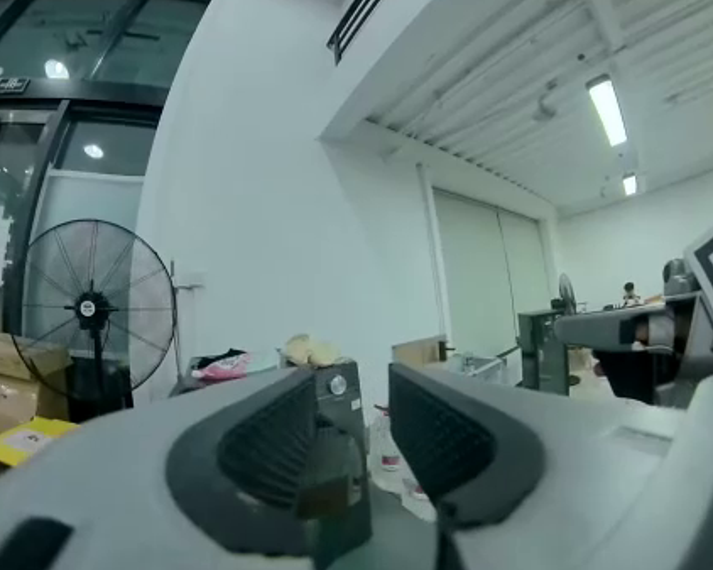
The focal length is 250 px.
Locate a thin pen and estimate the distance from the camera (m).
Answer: no thin pen in view
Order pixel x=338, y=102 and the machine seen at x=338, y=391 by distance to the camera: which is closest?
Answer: the machine seen at x=338, y=391
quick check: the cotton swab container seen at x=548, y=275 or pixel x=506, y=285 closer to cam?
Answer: cotton swab container not visible
